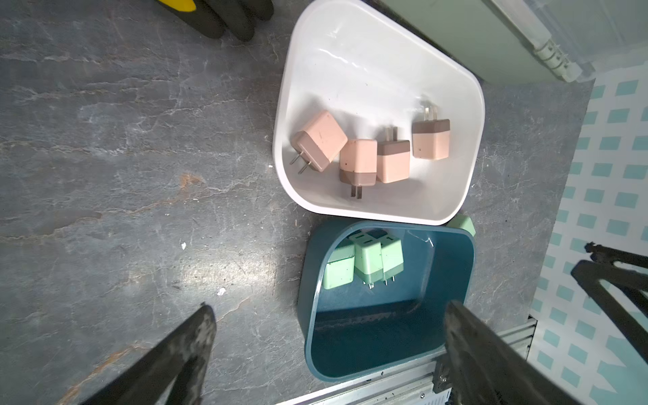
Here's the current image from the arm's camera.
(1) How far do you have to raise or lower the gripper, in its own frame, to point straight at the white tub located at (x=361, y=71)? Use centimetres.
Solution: For the arm to point straight at the white tub located at (x=361, y=71), its up/down shift in gripper coordinates is 9.2 cm up.
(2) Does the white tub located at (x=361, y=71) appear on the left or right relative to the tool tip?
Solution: That's right.
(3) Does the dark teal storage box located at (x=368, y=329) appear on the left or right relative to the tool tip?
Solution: That's right.
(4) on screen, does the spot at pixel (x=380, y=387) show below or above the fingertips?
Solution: The spot at pixel (x=380, y=387) appears below the fingertips in the photo.
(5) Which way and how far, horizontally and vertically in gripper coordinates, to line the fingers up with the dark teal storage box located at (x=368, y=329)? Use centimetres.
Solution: The sideways and vertical offset from the gripper's axis to the dark teal storage box located at (x=368, y=329) is 5.8 cm to the right and 20.5 cm down.
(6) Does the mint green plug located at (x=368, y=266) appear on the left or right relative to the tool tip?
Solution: That's right.
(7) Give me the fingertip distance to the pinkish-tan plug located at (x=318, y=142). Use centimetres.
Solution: About 16.4 cm from the pinkish-tan plug located at (x=318, y=142).
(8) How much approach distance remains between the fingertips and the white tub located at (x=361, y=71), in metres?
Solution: 0.227 m.
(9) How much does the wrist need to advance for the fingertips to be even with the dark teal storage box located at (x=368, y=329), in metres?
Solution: 0.139 m or so.
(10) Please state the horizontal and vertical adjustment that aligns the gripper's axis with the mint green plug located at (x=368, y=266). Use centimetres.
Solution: The alignment correction needed for the mint green plug located at (x=368, y=266) in the gripper's own frame is 5.2 cm to the right and 10.7 cm down.
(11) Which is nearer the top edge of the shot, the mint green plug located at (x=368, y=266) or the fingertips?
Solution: The mint green plug located at (x=368, y=266) is nearer the top of the shot than the fingertips.
